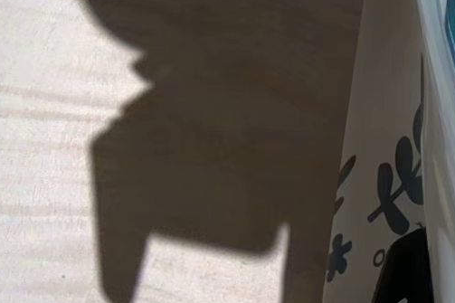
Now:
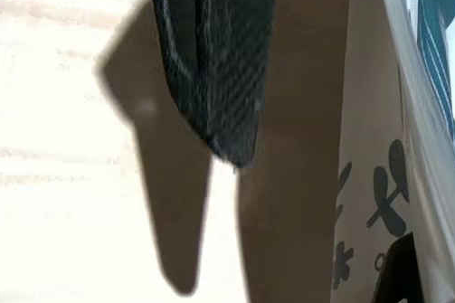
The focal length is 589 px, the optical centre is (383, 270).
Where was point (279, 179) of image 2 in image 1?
[285, 138]
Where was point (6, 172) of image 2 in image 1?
[32, 108]
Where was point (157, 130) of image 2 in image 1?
[174, 89]
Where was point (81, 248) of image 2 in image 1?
[90, 176]
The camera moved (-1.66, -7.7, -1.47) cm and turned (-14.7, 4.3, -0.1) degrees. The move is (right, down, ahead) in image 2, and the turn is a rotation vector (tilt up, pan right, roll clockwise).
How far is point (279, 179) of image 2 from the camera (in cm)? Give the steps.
Same point in image 1: (285, 138)
Lens distortion: small
With the camera's turn undone = (285, 138) rotated by (14.7, -4.3, 0.1) degrees = (227, -39)
Disparity in y = -39 - 179 = -218 px
Pixels from centre = -39 - 270 = -309 px
Depth = (focal length * move down - pixels from centre * move ahead) / disparity = (589 * (-7.7) - (-309) * (-1.47)) / (-218) = (-4535.3 - 454.23) / (-218) = -4989.53 / (-218) = 22.9 cm
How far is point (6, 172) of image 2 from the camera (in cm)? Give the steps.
Same point in image 1: (32, 108)
Lens distortion: too large to triangulate
Depth ≈ 19.4 cm
